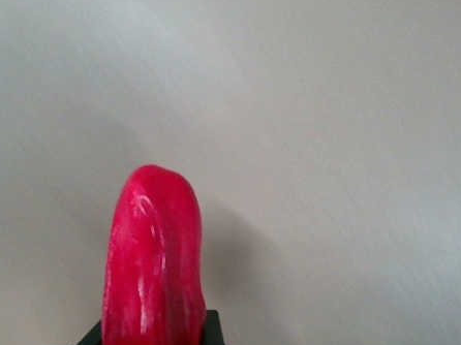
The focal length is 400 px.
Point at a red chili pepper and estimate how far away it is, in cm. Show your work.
Pixel: (153, 315)
Opposite edges: (103, 302), (204, 302)
Apparent size = 204 − 103 = 101 px
Real size ≈ 3.3 cm
Depth = focal length × real size / apparent size = 400 × 3.3 / 101 = 13.1 cm
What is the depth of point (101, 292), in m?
0.214
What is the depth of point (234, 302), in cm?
20.0
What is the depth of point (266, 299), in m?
0.196
